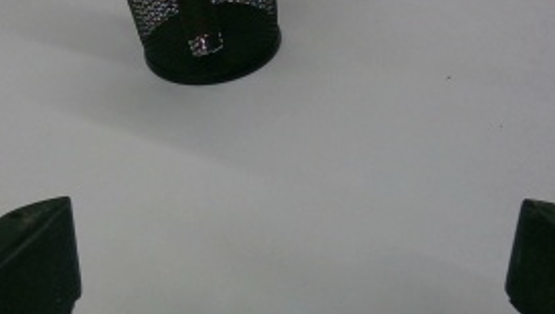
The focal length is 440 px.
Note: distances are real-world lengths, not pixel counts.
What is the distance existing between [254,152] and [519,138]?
0.119 metres

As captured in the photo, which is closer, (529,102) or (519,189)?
(519,189)

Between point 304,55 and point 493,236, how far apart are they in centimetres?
14.4

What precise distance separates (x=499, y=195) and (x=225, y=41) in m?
0.149

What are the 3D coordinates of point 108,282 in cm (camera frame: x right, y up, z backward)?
(-6.4, -4.7, -15.9)

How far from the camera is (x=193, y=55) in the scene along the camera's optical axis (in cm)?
23.6

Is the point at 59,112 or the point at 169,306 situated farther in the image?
the point at 59,112

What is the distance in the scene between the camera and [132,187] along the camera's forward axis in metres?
0.193

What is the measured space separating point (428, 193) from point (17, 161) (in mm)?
193

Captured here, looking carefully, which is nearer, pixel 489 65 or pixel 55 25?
pixel 489 65

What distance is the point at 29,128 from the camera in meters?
0.227

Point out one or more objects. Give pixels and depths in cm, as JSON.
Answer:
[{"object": "cup", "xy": [199, 3], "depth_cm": 21.6}]

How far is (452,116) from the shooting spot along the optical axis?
0.215 m

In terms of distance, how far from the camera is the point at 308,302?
15.0 cm

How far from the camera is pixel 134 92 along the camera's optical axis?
245mm

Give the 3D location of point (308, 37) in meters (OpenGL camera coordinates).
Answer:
(0.018, 0.072, -0.274)

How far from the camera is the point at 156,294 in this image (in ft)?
0.506

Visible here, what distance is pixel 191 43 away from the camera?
0.755ft
